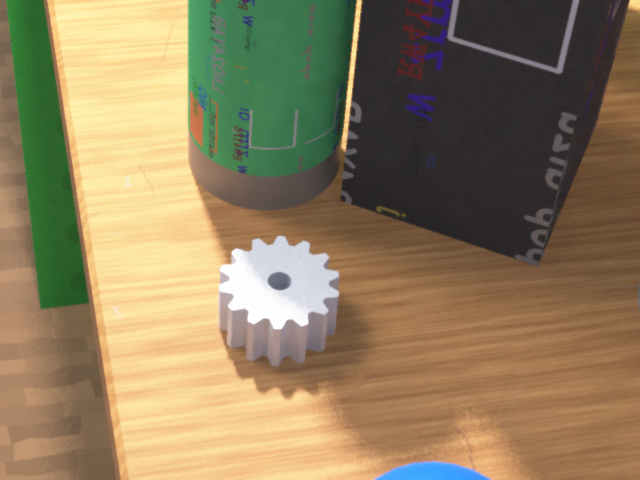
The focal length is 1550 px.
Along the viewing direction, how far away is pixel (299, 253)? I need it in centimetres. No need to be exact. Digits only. 44
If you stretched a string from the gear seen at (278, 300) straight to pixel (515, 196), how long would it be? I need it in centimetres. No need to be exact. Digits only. 8
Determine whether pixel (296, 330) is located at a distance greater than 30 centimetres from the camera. yes
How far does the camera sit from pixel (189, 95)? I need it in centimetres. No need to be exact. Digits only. 46
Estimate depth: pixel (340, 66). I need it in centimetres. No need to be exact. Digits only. 45
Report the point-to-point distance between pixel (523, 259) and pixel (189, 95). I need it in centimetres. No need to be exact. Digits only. 11
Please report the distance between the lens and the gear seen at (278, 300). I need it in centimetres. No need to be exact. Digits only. 43
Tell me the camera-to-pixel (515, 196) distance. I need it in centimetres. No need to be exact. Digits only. 45
